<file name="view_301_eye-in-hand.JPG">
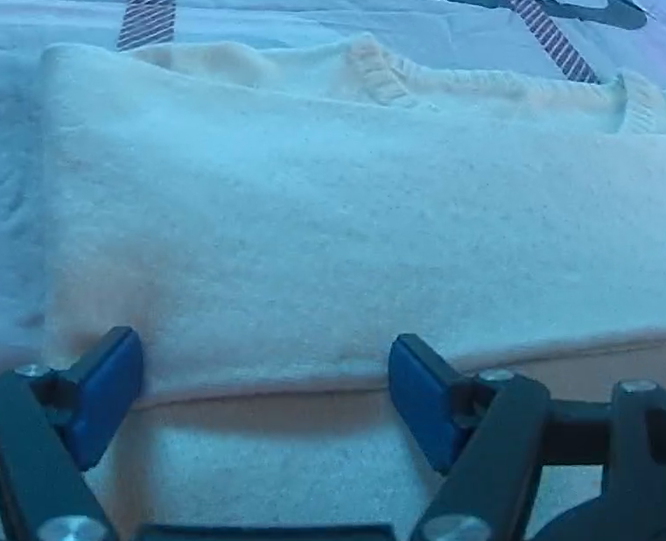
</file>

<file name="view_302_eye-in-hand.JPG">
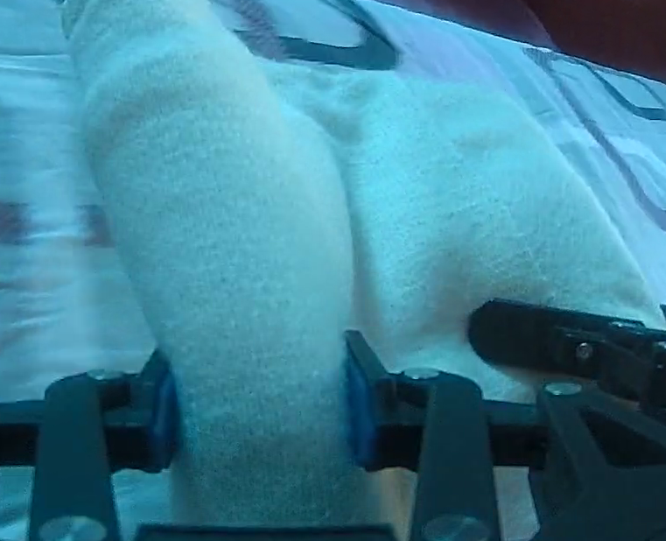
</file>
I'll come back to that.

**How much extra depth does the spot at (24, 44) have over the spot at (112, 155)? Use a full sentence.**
Behind the spot at (112, 155), at a greater camera distance, sits the spot at (24, 44), by 15.5 cm.

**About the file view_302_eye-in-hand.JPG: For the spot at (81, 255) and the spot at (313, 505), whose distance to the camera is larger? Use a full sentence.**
Of the spot at (81, 255) and the spot at (313, 505), the more remote from the camera is the spot at (81, 255).

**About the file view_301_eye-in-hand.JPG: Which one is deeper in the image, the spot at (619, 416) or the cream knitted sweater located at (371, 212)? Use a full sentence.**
Of the cream knitted sweater located at (371, 212) and the spot at (619, 416), the camera is farther from the cream knitted sweater located at (371, 212).

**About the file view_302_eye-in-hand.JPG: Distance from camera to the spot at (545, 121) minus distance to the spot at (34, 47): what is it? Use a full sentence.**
The depth of the spot at (545, 121) minus the depth of the spot at (34, 47) comes out to 22.3 cm.

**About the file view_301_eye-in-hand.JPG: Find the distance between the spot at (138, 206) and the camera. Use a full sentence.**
The scene depth at the spot at (138, 206) is 19.3 cm.

